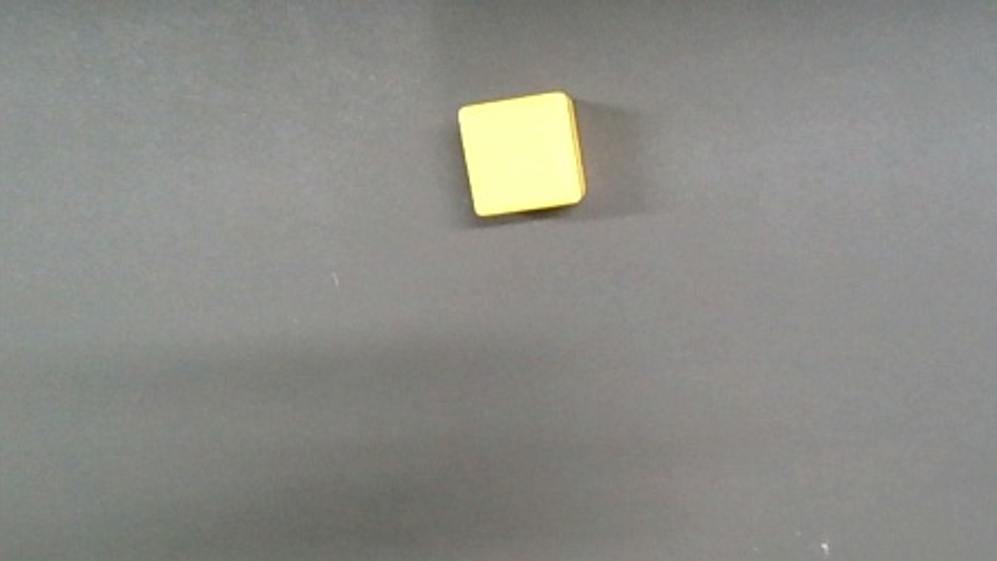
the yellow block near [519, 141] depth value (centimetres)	38.9
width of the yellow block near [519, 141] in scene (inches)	2.1
